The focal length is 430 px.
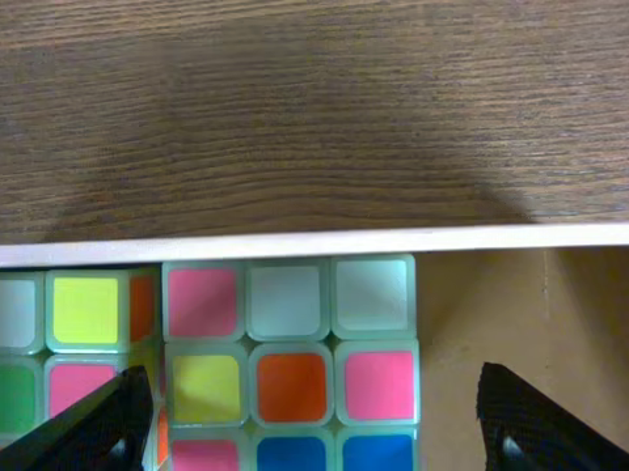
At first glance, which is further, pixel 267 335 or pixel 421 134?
pixel 421 134

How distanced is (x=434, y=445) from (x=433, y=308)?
4.9cm

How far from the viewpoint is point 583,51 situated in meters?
0.153

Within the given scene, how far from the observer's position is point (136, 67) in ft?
0.505

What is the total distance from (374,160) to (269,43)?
0.187 ft

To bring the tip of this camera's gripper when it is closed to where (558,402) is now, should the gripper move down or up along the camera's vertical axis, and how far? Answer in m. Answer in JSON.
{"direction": "down", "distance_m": 0.025}

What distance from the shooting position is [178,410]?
0.306ft

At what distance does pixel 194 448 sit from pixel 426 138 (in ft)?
0.398

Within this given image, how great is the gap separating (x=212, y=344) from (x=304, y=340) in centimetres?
2.0

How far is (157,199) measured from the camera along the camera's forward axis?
0.153 metres

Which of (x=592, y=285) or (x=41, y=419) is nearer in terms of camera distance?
(x=41, y=419)

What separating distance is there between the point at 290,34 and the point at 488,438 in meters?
0.140

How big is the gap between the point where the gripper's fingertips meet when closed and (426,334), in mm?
70

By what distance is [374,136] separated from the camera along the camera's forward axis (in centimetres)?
15.3

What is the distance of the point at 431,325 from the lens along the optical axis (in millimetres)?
151

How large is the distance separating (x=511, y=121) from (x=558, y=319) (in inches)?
2.86

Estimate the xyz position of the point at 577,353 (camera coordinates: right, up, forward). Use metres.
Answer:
(0.093, -0.042, 0.152)

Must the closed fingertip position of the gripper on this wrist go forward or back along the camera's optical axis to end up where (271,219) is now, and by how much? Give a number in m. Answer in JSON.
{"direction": "forward", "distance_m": 0.058}

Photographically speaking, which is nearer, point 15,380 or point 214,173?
point 15,380

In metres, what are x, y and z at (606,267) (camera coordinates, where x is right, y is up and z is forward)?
(0.103, -0.011, 0.152)

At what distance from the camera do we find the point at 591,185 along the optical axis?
153mm

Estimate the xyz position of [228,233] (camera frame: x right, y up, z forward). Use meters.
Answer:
(-0.031, 0.001, 0.153)

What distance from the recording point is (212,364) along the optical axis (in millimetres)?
93

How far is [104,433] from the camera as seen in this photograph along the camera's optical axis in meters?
0.074

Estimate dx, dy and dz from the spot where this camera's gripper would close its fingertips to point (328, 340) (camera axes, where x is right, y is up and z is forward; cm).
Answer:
(0.6, 1.1, -0.1)
